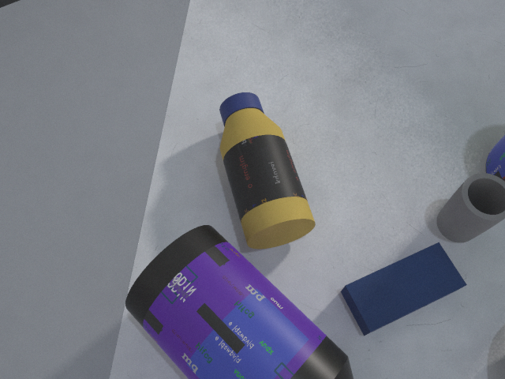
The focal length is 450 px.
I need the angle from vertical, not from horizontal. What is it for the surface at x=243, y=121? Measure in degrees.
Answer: 63
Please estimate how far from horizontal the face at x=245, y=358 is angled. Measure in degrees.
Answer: 11
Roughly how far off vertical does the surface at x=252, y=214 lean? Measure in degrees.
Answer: 46
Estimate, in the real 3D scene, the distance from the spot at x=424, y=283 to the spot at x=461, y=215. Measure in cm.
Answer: 5
